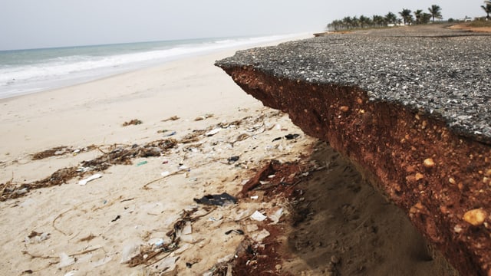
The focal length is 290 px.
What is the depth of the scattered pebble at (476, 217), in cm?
124.5
